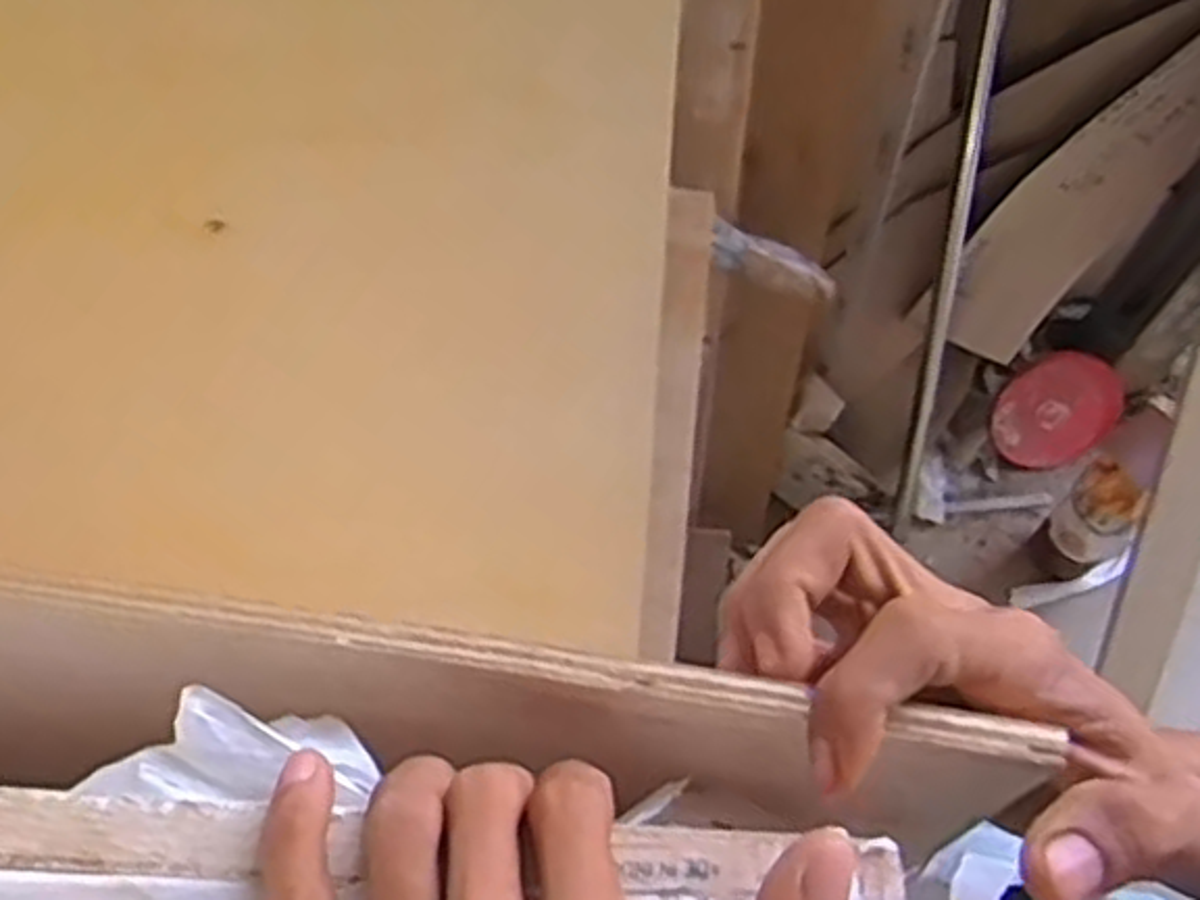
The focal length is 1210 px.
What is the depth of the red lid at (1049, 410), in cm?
160.2
